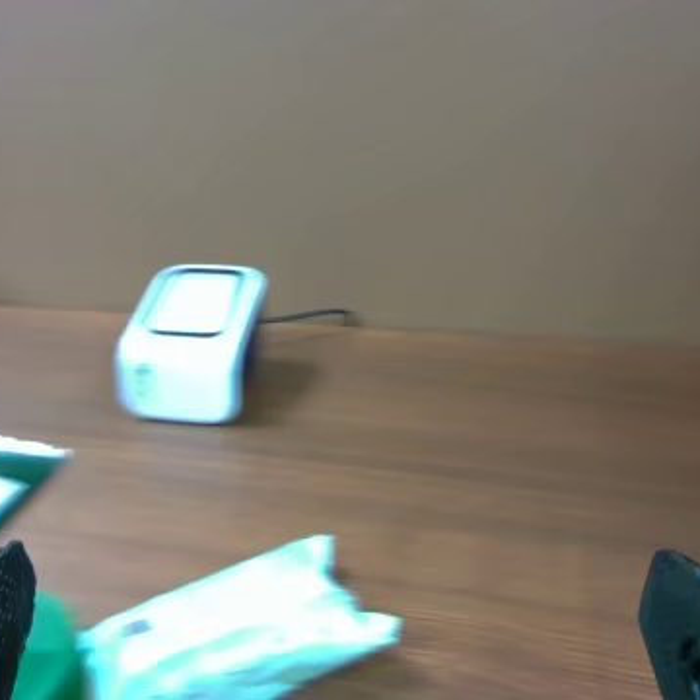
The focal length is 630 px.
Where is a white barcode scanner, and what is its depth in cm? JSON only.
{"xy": [185, 341], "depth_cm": 46.7}
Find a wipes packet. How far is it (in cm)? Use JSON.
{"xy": [259, 629], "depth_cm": 26.8}
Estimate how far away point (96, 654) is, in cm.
27.6
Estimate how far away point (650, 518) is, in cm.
37.4
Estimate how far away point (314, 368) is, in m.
0.557
